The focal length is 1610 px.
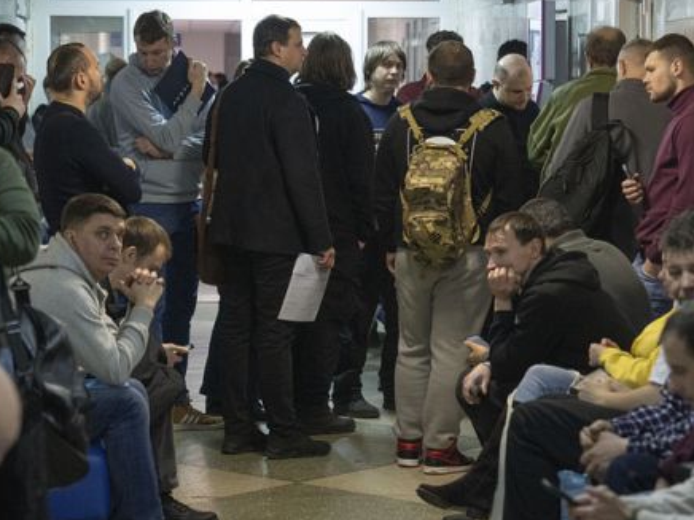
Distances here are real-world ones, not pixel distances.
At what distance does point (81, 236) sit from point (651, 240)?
8.61ft

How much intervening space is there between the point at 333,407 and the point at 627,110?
1861 millimetres

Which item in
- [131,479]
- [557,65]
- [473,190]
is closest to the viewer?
[131,479]

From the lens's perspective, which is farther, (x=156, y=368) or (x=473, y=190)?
(x=473, y=190)

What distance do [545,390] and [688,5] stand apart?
368 centimetres

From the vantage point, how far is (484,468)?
15.6 ft

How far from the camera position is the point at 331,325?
21.2 feet

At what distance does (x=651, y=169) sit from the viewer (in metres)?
6.70

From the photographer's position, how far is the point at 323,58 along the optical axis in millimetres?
6470

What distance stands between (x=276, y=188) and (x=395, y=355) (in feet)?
4.95

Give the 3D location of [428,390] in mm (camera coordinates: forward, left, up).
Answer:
(6056, -307, -490)

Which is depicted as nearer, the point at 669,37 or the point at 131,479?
the point at 131,479

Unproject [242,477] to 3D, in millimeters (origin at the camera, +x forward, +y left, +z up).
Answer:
(5920, 385, -804)

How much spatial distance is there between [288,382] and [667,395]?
245 centimetres

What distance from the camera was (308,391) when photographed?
6.64m

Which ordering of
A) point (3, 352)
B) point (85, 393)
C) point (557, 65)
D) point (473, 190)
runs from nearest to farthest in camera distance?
1. point (3, 352)
2. point (85, 393)
3. point (473, 190)
4. point (557, 65)

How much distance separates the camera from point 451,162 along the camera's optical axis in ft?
19.8

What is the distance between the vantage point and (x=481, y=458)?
189 inches

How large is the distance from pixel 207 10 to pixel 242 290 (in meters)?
9.15

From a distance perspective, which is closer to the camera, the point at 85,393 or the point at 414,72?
the point at 85,393

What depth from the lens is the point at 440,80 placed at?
6185 mm

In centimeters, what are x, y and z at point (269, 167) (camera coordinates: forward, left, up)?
(603, 29, 35)

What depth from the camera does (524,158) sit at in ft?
24.2
